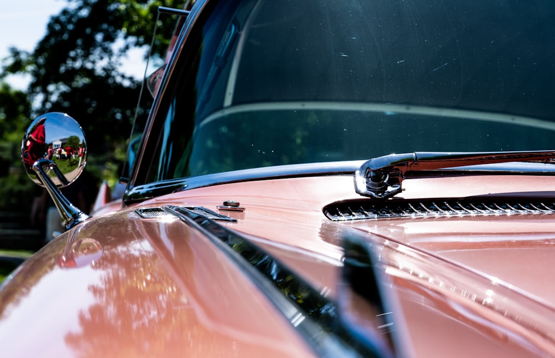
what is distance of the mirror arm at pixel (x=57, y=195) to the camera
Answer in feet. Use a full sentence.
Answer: From the viewpoint of this photo, the mirror arm at pixel (x=57, y=195) is 4.7 ft away.
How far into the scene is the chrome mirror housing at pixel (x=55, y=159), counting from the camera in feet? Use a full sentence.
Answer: The chrome mirror housing at pixel (x=55, y=159) is at a depth of 4.7 ft.
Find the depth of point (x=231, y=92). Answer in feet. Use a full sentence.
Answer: In camera coordinates, point (x=231, y=92) has a depth of 4.8 ft.
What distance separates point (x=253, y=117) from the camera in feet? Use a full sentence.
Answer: Looking through the camera, point (x=253, y=117) is about 4.6 ft away.
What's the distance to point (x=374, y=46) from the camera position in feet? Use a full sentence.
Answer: Point (x=374, y=46) has a depth from the camera of 4.4 ft.
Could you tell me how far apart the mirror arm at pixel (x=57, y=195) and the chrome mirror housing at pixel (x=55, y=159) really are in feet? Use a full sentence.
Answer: The distance from the mirror arm at pixel (x=57, y=195) to the chrome mirror housing at pixel (x=55, y=159) is 0.2 ft.
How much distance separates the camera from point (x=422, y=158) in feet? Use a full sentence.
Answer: The depth of point (x=422, y=158) is 3.9 ft.
